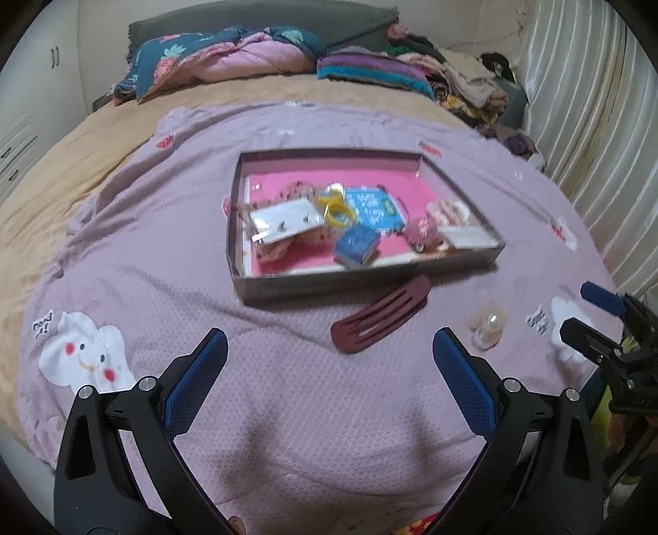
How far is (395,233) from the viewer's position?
0.290 meters

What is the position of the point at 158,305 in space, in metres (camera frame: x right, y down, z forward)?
(-0.156, 0.040, 0.192)

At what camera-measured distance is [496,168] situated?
496 mm

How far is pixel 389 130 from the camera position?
1.727 ft

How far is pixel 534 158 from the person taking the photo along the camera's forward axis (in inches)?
44.50

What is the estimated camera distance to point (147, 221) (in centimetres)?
26.5

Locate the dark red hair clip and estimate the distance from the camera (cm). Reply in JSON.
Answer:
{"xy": [381, 315], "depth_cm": 21.8}

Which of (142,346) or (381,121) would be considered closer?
(142,346)

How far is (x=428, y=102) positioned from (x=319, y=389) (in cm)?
120.7

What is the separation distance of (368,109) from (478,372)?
2.384 feet

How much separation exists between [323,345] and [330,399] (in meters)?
0.045

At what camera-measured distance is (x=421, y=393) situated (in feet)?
0.579

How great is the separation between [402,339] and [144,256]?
27.9 cm

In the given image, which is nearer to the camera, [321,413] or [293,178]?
[321,413]

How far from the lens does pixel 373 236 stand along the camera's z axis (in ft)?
0.809

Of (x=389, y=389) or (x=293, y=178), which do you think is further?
(x=293, y=178)

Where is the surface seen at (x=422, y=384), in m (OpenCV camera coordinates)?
(0.077, 0.101, 0.181)

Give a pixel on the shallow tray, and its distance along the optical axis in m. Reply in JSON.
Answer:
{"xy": [243, 284], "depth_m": 0.189}

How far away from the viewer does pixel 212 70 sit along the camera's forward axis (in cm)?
83.2

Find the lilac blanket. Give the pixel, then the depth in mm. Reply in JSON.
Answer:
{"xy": [144, 255], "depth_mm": 228}
